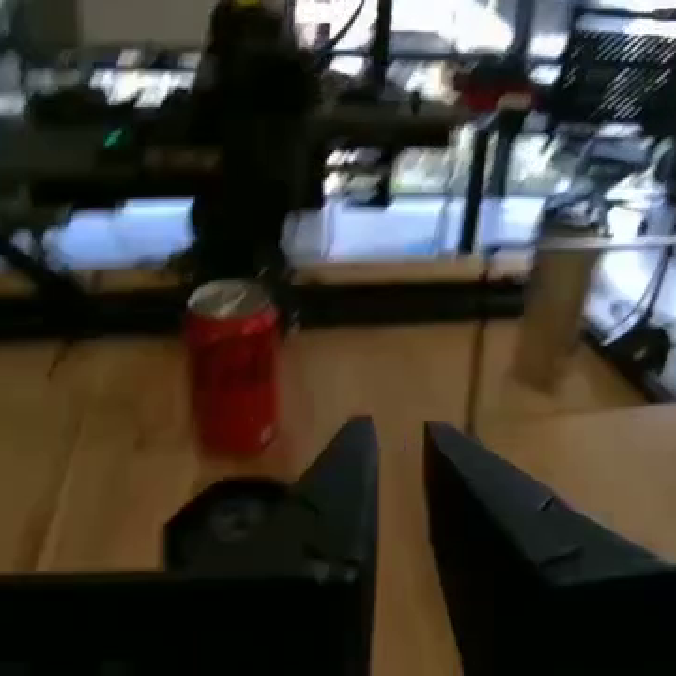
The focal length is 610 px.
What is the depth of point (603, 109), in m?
2.259
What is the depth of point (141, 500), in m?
0.425
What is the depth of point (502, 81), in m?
2.418
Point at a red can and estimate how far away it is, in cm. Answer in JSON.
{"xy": [233, 337], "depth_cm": 41.4}
